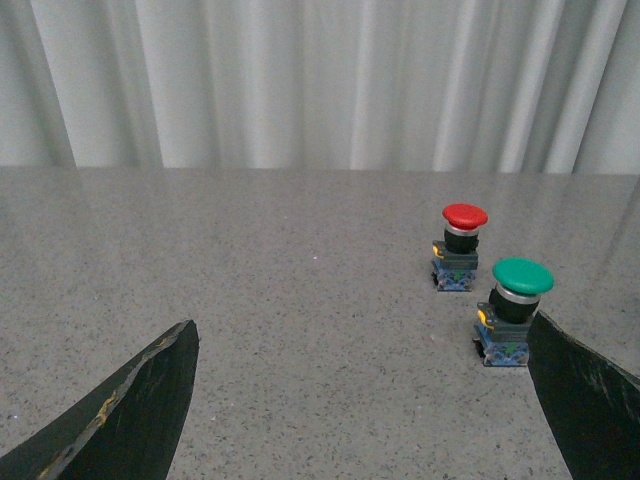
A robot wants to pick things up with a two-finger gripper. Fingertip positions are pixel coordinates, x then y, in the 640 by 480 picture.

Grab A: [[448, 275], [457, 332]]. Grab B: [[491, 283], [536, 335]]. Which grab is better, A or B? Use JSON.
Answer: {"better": "B", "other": "misses"}

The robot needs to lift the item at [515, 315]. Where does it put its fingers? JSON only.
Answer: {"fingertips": [[469, 293], [559, 321]]}

